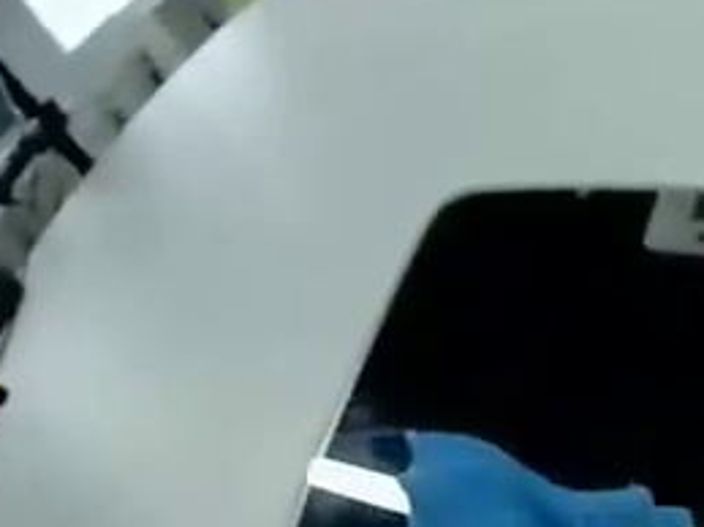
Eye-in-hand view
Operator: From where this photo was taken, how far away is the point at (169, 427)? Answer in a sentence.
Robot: That's 25.4 cm.
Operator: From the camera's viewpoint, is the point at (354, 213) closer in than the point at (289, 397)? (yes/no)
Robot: no
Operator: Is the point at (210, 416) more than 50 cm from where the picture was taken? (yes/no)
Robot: no
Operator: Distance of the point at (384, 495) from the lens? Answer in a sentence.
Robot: The camera is 16.2 cm from the point at (384, 495).
